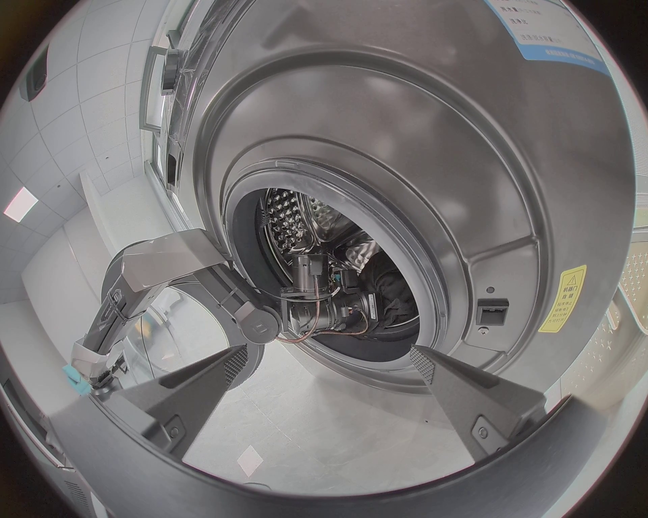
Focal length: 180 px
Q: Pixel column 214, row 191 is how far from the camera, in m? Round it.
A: 0.21 metres
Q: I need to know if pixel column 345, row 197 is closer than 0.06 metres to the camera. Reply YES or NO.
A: NO
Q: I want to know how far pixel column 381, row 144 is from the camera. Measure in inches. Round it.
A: 3 inches
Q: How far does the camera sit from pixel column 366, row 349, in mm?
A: 279 millimetres
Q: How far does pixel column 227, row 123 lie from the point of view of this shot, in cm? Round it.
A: 12 centimetres
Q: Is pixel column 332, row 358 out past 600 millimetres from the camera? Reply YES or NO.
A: NO
